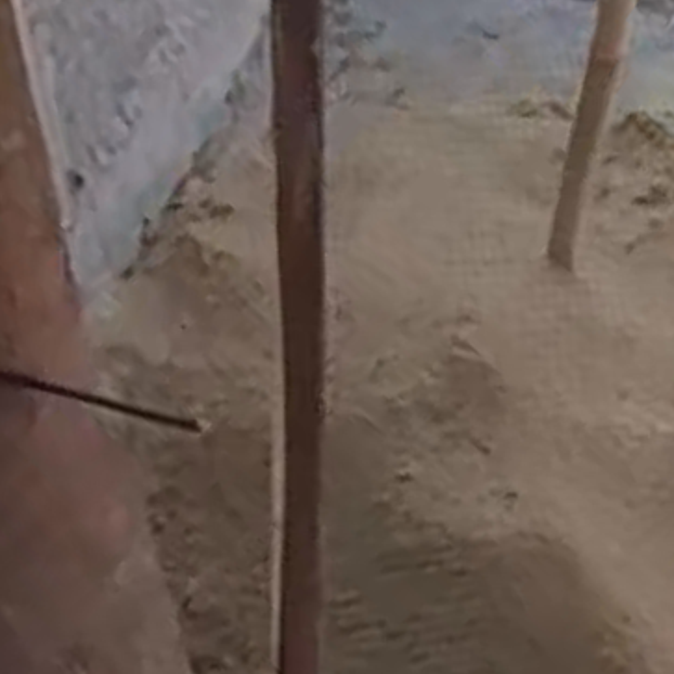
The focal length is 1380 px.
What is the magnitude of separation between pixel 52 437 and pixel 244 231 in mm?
1498

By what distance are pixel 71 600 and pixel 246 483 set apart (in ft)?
2.409

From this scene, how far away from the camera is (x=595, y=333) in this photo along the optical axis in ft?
7.047

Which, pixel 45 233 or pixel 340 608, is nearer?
pixel 45 233

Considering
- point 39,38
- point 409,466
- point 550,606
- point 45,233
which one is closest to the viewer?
point 45,233

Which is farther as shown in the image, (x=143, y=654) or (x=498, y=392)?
(x=498, y=392)

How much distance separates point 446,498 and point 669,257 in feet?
2.666

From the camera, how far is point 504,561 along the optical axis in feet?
5.810

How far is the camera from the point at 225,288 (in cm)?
249.4

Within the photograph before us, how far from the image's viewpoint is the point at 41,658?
1.346 m

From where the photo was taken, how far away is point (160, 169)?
285.4 cm

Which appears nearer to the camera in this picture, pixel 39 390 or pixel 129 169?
pixel 39 390

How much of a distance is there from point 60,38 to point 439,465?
1054mm

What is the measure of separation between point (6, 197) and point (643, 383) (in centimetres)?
118.7

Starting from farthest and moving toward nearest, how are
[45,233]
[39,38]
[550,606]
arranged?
[39,38] → [550,606] → [45,233]

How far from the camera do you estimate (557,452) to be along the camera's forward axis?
1.915 m

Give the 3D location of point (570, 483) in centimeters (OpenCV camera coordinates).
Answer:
(32.1, 20.1, 189.3)

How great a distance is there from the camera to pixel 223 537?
203.1 centimetres

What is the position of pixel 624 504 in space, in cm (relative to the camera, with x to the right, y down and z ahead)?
(39.6, 23.0, 189.8)

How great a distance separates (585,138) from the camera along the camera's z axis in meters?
2.122

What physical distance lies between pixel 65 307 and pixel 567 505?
898 mm

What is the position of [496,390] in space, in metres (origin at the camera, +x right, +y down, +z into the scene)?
(0.224, 0.075, 1.935)

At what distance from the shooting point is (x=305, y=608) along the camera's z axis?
4.699 feet
